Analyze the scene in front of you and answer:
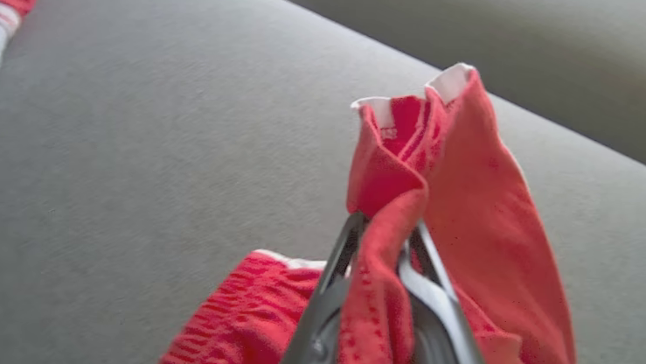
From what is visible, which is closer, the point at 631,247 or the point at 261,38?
the point at 631,247

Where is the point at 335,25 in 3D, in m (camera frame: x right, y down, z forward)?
(0.012, -0.143, 0.396)

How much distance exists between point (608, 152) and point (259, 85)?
272 millimetres

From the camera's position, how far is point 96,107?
0.984 feet

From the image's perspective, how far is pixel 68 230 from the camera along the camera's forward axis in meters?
0.244

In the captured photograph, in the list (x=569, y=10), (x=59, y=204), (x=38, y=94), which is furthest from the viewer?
(x=569, y=10)

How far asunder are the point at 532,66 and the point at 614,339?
337 mm

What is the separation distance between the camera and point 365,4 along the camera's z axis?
52.4cm

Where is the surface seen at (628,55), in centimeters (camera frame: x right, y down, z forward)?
(33.1, -13.8, 42.7)

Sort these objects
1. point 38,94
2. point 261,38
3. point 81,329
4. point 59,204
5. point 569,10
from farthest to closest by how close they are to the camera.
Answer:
point 569,10, point 261,38, point 38,94, point 59,204, point 81,329

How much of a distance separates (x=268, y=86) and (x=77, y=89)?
126 millimetres

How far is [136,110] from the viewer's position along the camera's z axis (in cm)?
29.8

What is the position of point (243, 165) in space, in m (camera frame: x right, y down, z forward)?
(-0.048, -0.010, 0.270)

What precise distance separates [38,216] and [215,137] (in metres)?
0.103

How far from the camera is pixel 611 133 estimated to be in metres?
0.437

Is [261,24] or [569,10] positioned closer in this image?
[261,24]

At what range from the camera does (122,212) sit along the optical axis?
25.0 centimetres

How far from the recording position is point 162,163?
10.65 inches

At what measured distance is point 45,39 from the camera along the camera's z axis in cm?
34.6

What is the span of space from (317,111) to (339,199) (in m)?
0.080

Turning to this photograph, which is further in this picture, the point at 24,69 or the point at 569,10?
the point at 569,10

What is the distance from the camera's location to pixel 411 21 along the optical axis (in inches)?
19.78

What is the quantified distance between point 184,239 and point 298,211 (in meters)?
0.062
